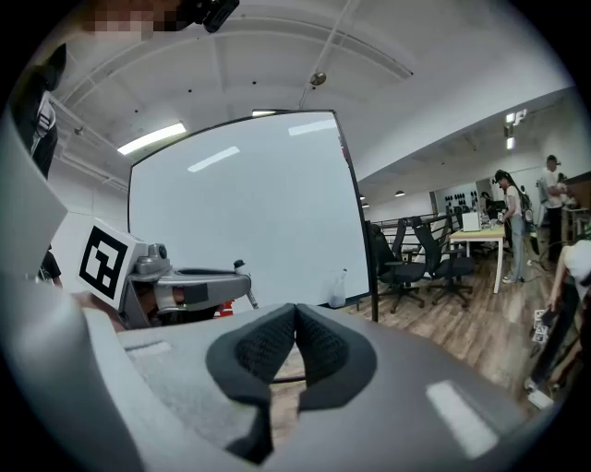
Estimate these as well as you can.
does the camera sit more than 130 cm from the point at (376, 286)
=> Nope
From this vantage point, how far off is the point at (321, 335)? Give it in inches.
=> 3.0 in
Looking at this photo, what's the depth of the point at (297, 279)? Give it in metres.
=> 0.538 m
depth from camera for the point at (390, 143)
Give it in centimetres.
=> 200.0 cm
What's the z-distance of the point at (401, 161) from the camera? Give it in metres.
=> 2.071 m
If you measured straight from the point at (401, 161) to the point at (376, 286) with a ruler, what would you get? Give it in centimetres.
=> 273.2 cm
